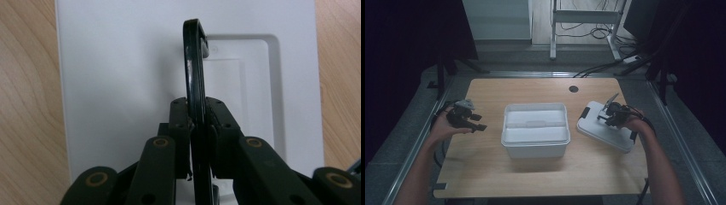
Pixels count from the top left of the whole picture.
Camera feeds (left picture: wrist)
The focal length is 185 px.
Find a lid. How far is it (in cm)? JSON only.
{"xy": [118, 85], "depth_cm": 11.0}
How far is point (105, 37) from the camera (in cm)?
10.8
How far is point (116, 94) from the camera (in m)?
0.109
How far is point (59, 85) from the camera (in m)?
0.130
